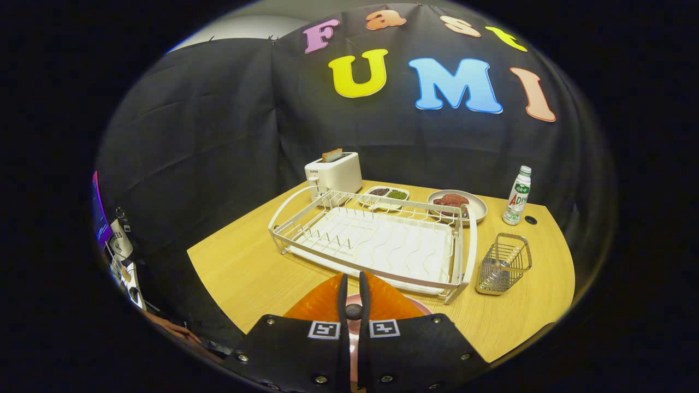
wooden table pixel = (x=240, y=273)
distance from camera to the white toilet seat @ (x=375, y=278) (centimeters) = not in the image
